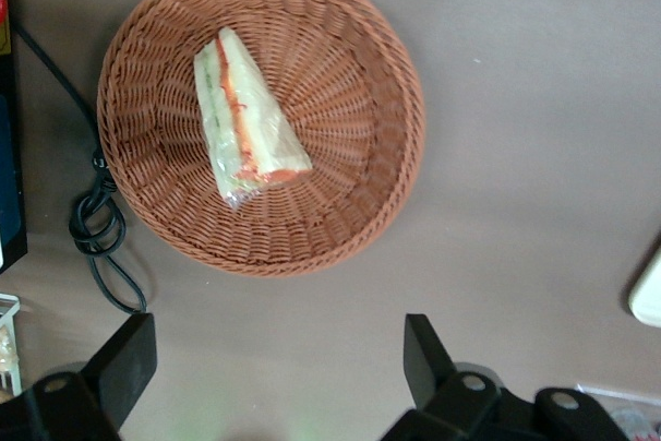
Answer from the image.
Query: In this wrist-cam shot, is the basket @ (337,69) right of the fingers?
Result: Yes.
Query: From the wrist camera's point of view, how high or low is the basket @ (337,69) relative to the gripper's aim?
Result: From the hand camera's perspective, the basket @ (337,69) is offset from the gripper centerline by 0.119 m up.
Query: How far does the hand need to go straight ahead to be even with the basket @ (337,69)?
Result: The remaining forward travel before the fingers are even with the basket @ (337,69) is 0.250 m.
